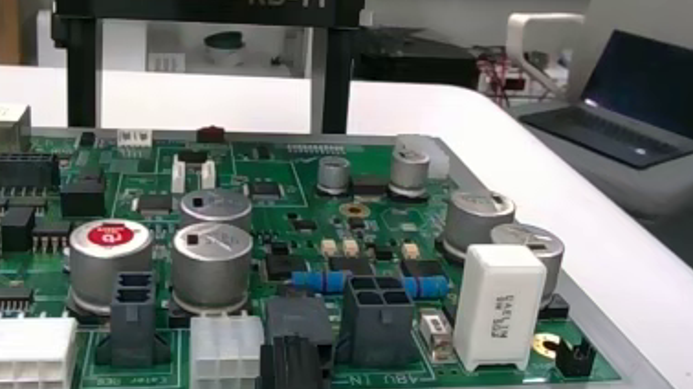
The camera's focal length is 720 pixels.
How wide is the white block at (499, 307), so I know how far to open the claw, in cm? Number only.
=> 1.6
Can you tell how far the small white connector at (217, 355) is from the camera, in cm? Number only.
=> 13.9
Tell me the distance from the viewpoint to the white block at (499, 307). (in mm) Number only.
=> 147
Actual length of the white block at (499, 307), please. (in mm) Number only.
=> 25
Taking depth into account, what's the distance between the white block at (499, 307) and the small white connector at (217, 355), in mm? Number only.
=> 58
